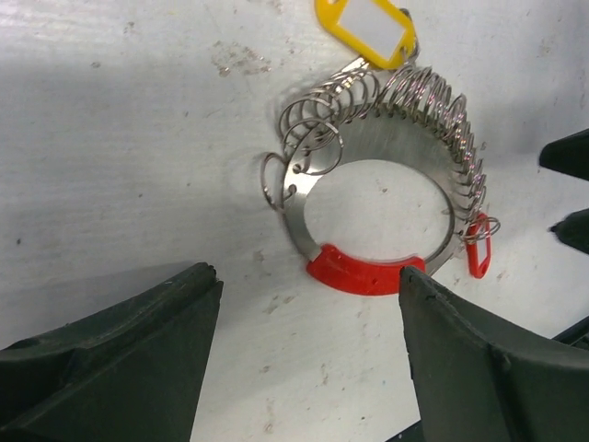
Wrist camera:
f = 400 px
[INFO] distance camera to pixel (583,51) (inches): 10.3
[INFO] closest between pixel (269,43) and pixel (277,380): pixel (269,43)
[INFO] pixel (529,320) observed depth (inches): 13.2
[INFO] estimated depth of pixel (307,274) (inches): 7.1
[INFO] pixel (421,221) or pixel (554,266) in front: pixel (421,221)
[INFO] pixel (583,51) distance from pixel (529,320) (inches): 8.6
